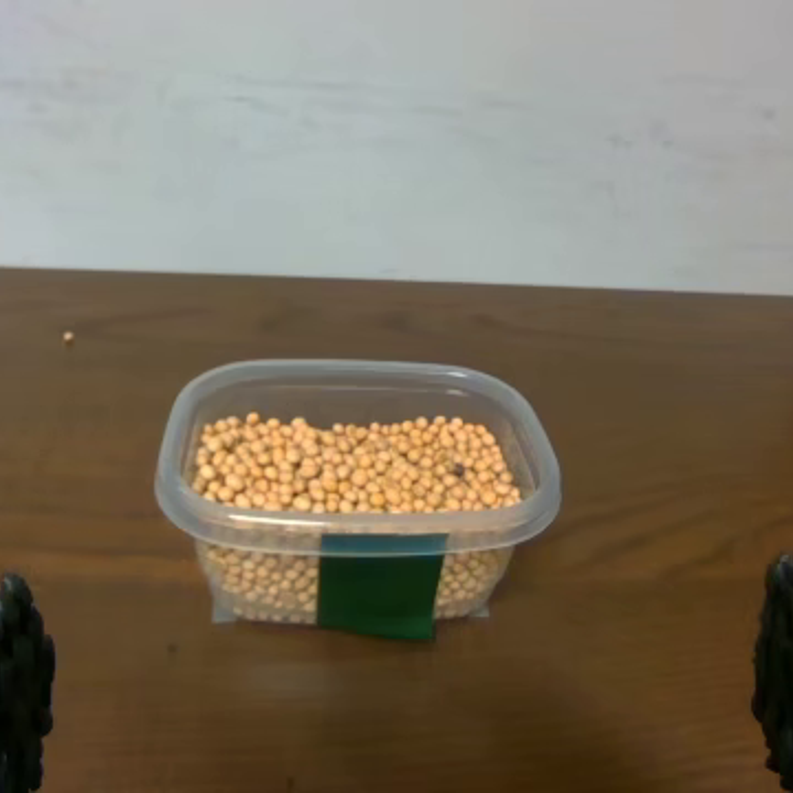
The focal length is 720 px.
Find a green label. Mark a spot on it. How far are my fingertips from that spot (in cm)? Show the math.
Where the fingertips would meet: at (383, 655), depth ≈ 9.5 cm
Green label: at (375, 584), depth ≈ 26.9 cm
Forward = object depth − fingertip depth = 26.9 − 9.5 = 17.4 cm
Right of the fingertips ≈ -0.3 cm
Down from the fingertips ≈ 3.7 cm
Straight-line distance = √(forward² + right² + down²) = √(17.4² + (-0.3)² + 3.7²) = 17.8 cm
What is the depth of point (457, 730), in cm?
26.1
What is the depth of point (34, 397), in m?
0.425
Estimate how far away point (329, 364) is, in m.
0.339
